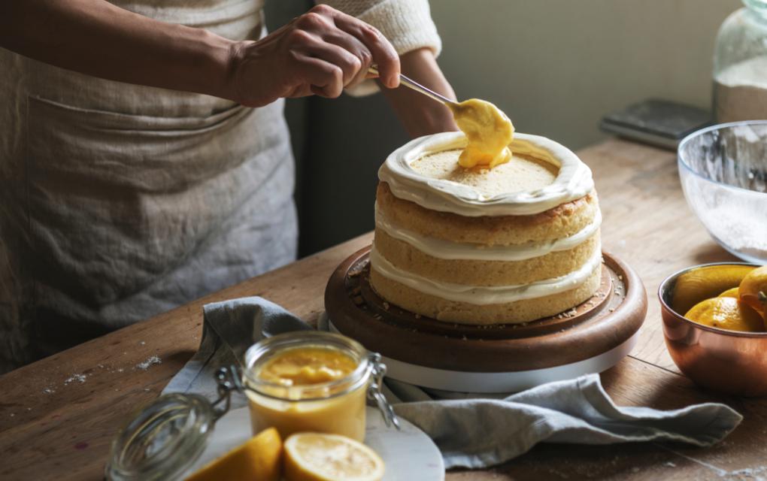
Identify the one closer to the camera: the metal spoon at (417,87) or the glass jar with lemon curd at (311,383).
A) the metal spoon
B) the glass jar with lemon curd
B
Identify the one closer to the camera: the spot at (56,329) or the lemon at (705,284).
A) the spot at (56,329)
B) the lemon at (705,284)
B
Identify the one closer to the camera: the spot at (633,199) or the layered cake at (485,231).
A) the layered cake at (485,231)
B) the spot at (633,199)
A
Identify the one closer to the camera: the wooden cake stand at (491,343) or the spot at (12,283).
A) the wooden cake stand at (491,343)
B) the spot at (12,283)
A
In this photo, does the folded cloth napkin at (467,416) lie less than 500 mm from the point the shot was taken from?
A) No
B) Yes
A
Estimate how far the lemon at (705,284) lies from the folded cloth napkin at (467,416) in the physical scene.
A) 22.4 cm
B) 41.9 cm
A
